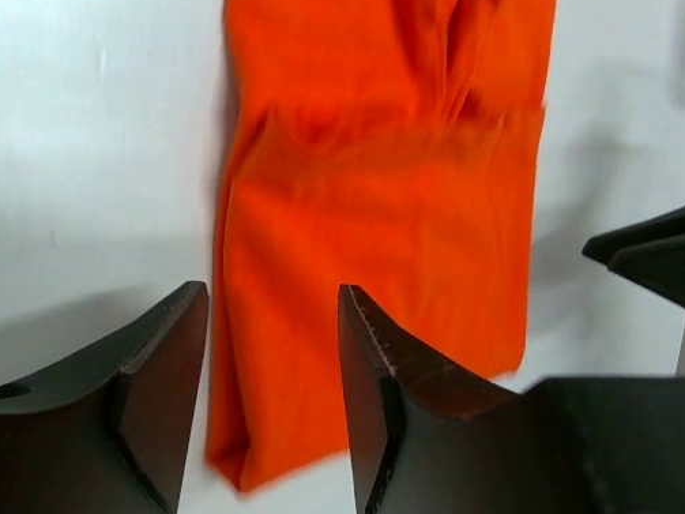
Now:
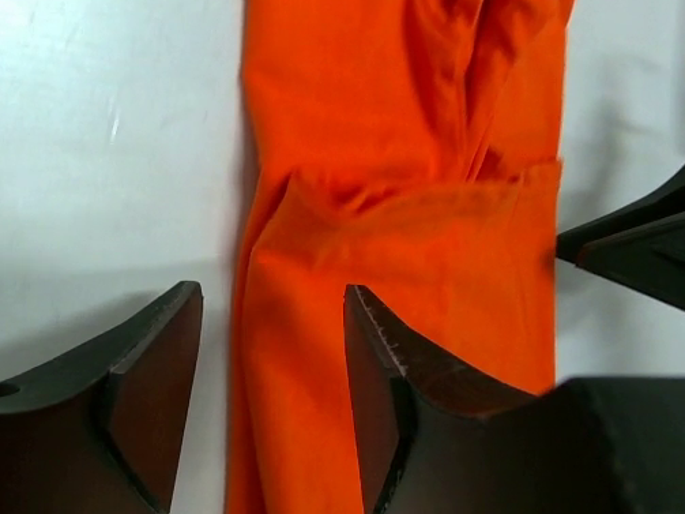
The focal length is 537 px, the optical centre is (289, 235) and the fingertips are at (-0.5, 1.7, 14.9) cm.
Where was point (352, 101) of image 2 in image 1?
[332, 40]
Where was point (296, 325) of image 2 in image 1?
[274, 255]
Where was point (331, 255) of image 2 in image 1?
[309, 191]
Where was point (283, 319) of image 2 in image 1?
[262, 250]
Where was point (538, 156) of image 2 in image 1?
[521, 101]
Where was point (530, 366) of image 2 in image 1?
[502, 302]
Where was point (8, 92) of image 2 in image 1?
[1, 29]
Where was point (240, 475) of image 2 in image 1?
[220, 382]
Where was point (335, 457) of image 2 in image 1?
[309, 374]
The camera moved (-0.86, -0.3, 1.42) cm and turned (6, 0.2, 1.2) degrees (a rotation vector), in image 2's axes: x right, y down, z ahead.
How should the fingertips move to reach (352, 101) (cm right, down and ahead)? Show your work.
Same point in image 1: (332, 40)
Lens distortion: small
Corrected for the turn = (332, 40) rotated by (-6, -0.2, -1.2) degrees = (325, 101)
Shift in x = 325 - 352 = -27 px
Pixels from centre = 325 - 289 = 36 px
Depth = (focal length × move right - pixels from centre × move ahead) / shift = (537 × (-0.86) - 36 × 1.42) / (-27) = (-461.82 - 51.12) / (-27) = -512.94 / (-27) = 19.0 cm
Right of the camera = (x - centre x) × depth / focal length = (352 - 289) × 19.0 / 537 = 2.2 cm
Down from the camera = (y - centre y) × depth / focal length = (101 - 235) × 19.0 / 537 = -4.7 cm
From the fingertips = (right, down, depth) - fingertips = (2.2, -4.7, 19.0) - (-0.5, 1.7, 14.9) = (2.7, -6.4, 4.1) cm
Between the fingers? no
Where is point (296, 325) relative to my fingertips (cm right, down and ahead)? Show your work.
Same point in image 1: (274, 255)
Lens distortion: small
Corrected for the turn = (274, 255) rotated by (-6, -0.2, -1.2) degrees = (273, 312)
Shift in x = 273 - 296 = -23 px
Pixels from centre = 273 - 289 = -16 px
Depth = (focal length × move right - pixels from centre × move ahead) / shift = (537 × (-0.86) - (-16) × 1.42) / (-23) = (-461.82 - (-22.72)) / (-23) = -439.1 / (-23) = 19.1 cm
Right of the camera = (x - centre x) × depth / focal length = (296 - 289) × 19.1 / 537 = 0.2 cm
Down from the camera = (y - centre y) × depth / focal length = (325 - 235) × 19.1 / 537 = 3.2 cm
From the fingertips = (right, down, depth) - fingertips = (0.2, 3.2, 19.1) - (-0.5, 1.7, 14.9) = (0.7, 1.5, 4.2) cm
Between the fingers? no
